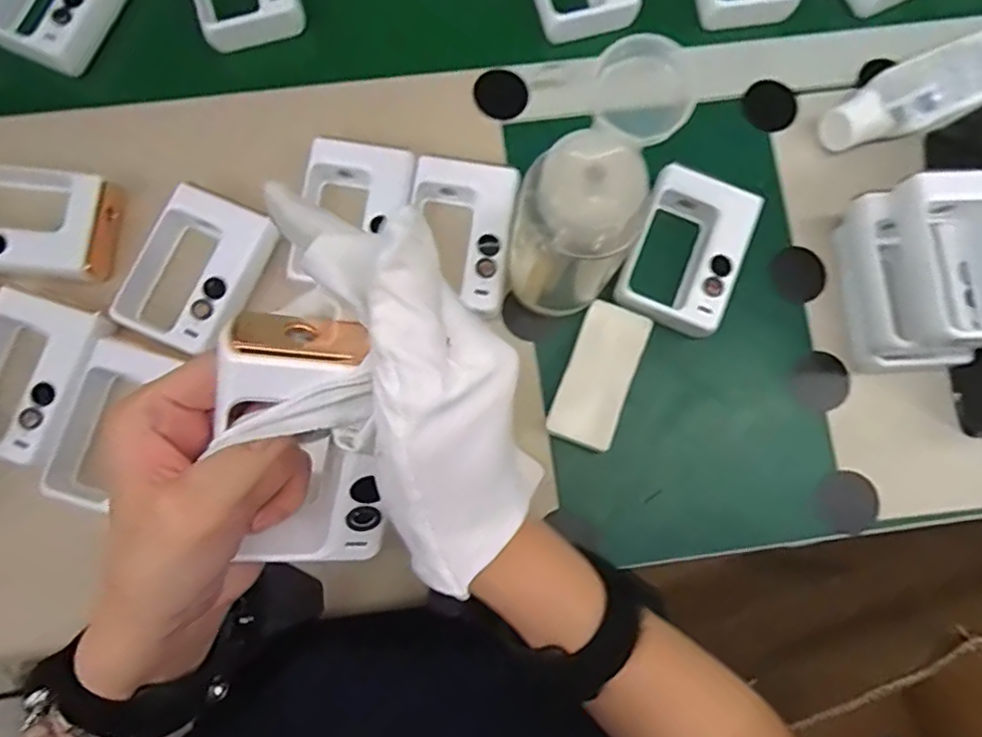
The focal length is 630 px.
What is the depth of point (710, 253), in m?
0.388
